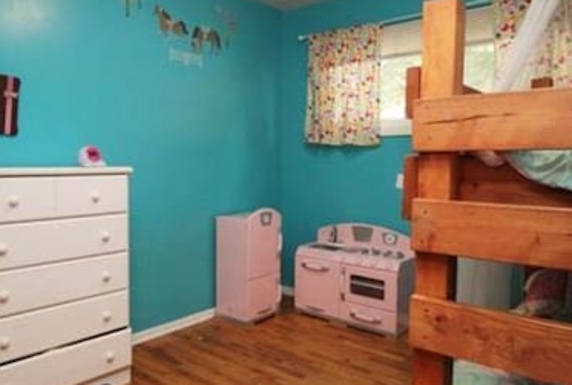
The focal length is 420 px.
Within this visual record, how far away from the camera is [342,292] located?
3.18m

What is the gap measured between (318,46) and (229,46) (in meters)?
0.76

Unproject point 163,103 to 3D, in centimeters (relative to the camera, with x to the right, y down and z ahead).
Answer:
(-88, -63, 293)

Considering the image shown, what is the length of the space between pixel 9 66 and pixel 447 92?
7.07ft

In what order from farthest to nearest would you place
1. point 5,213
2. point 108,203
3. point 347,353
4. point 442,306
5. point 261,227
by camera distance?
1. point 261,227
2. point 347,353
3. point 108,203
4. point 5,213
5. point 442,306

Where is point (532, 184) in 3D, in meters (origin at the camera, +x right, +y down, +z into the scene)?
(0.72, -0.02, 1.32)

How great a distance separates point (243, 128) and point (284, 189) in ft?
2.45

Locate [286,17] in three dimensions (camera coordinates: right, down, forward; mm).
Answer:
(-18, -1596, 3894)

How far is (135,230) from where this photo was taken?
2784 millimetres

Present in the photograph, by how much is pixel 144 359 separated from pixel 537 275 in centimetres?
219

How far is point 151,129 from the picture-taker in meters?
2.86

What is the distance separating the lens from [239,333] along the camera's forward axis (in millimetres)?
3003

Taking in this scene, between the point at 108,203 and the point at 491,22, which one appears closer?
the point at 108,203

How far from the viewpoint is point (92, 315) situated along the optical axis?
2081 mm

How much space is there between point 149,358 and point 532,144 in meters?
2.33

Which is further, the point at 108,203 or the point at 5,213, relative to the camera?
the point at 108,203

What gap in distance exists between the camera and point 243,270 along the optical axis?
3145 millimetres

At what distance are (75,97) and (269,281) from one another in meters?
1.89

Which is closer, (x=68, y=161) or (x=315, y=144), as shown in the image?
(x=68, y=161)

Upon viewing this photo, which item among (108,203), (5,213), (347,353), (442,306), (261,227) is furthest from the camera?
(261,227)

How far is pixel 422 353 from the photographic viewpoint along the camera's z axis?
1426mm

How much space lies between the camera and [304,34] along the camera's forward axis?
148 inches

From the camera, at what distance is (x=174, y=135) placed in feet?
9.92
